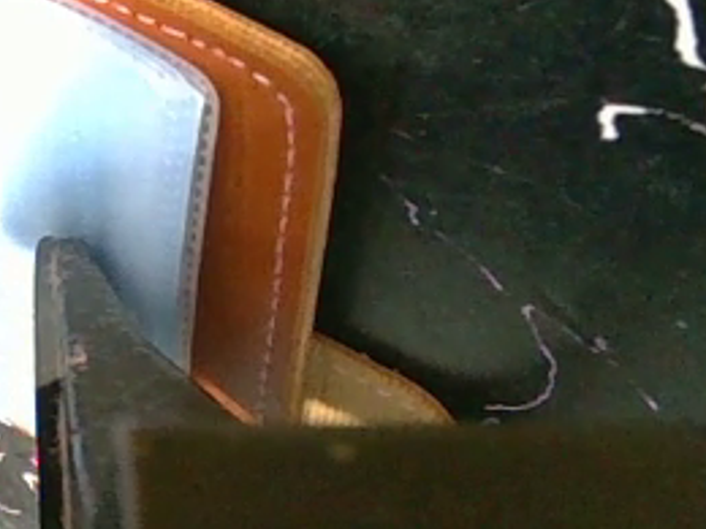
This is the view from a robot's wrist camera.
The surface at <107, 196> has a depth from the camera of 5 in.
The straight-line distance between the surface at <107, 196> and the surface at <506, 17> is 2 in.
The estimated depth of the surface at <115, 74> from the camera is 5 in.
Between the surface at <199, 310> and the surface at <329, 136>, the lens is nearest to the surface at <329, 136>.
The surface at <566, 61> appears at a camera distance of 4 in.
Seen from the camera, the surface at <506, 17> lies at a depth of 4 in.
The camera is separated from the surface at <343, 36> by 4 in.
